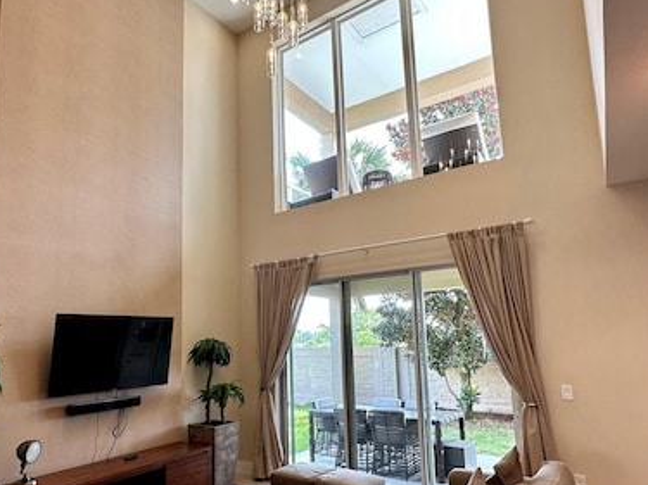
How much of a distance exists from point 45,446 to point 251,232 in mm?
3548

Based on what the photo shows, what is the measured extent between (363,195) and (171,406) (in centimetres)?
326

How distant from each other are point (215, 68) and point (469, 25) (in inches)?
133

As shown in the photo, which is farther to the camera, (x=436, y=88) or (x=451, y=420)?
(x=436, y=88)

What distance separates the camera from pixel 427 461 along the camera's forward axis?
15.0 ft

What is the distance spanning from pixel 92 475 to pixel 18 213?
242 cm

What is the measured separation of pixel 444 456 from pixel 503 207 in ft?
8.24

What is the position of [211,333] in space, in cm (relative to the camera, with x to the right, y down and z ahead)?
(-147, 119, 574)

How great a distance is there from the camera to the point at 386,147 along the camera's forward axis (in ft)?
18.6

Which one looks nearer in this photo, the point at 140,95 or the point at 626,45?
the point at 626,45

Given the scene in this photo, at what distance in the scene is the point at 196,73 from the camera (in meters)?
6.35

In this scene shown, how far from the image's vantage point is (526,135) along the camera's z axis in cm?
469

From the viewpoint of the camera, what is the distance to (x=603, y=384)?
3.98m

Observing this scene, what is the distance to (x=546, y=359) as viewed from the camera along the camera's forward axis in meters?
4.21

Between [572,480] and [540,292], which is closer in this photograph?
[572,480]

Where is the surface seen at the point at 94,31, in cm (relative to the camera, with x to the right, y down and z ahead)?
(-249, -224, 498)

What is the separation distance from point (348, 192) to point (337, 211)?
12.2 inches

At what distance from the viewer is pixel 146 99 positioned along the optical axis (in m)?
5.41

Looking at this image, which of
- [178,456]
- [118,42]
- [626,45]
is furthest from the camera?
[118,42]

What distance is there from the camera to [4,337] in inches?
144

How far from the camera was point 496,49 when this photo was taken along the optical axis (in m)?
5.05

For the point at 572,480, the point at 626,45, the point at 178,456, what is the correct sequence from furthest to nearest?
the point at 178,456 > the point at 572,480 > the point at 626,45

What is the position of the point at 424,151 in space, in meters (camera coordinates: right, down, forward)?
(1.08, -0.98, 5.37)
